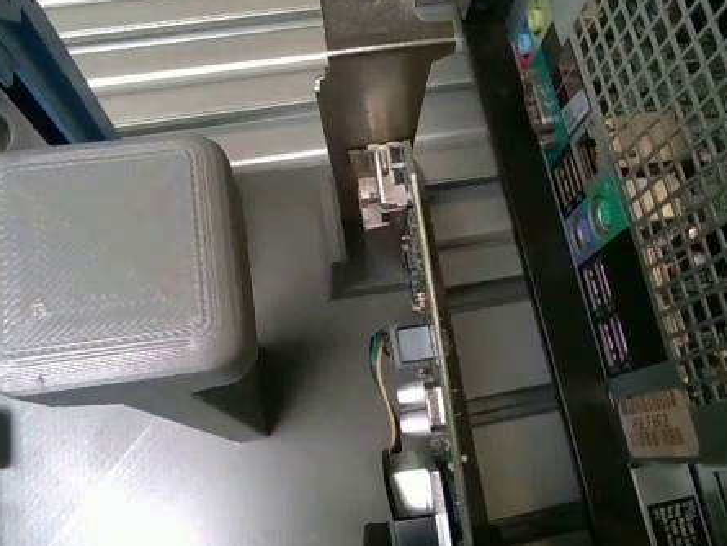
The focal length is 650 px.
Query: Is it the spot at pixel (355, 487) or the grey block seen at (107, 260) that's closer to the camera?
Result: Closer: the grey block seen at (107, 260)
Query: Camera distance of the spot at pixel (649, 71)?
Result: The spot at pixel (649, 71) sits about 15.7 centimetres away.
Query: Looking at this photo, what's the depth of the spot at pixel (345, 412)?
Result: Its depth is about 20.8 centimetres.
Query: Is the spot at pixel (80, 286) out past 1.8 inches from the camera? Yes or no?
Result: yes
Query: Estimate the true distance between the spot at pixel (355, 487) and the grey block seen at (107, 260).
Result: About 14.7 centimetres, straight-line.
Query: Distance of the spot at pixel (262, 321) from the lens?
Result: Approximately 21.7 centimetres.
